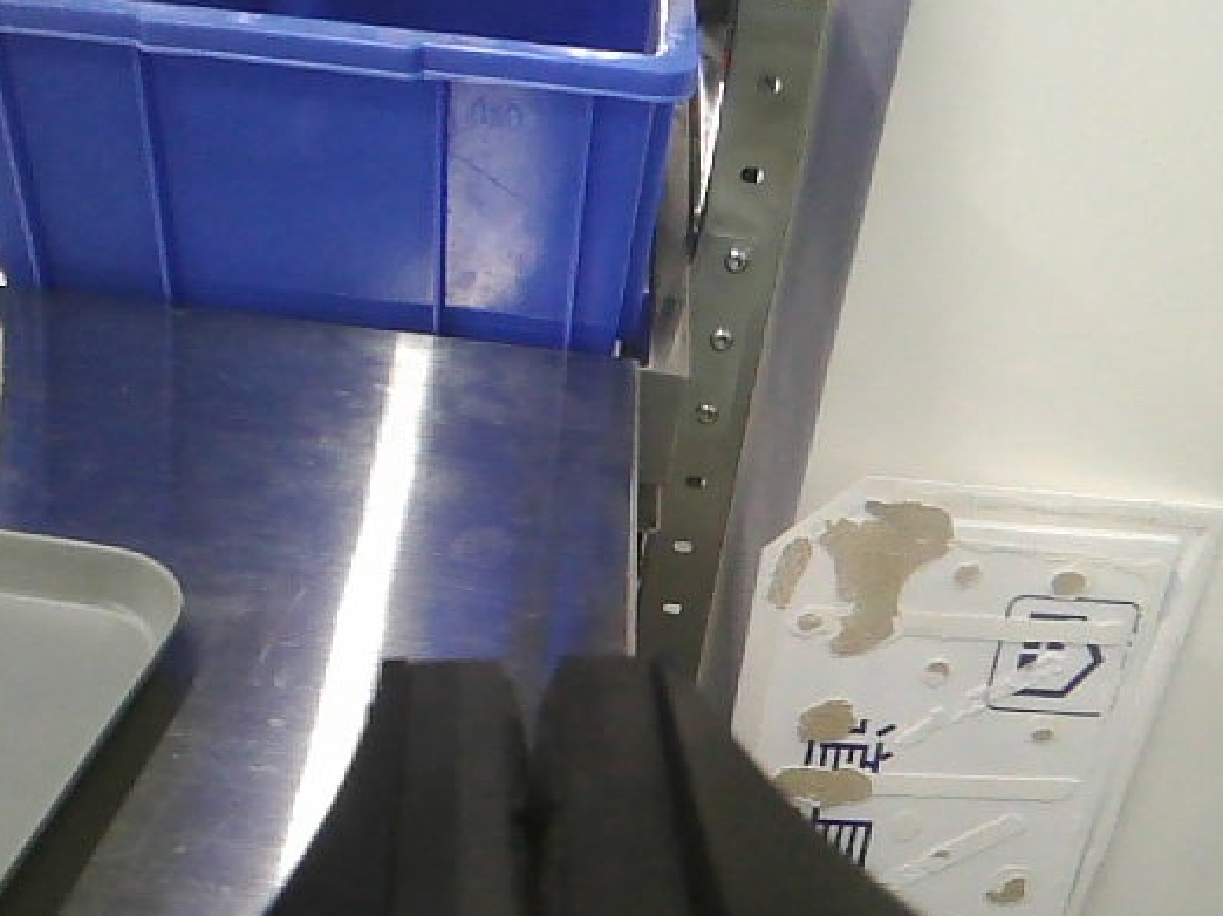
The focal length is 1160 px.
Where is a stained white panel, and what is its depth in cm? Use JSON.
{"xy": [973, 675], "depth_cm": 84.6}
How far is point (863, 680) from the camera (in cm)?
85.0
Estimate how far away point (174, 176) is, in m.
0.527
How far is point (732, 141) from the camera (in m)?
0.643
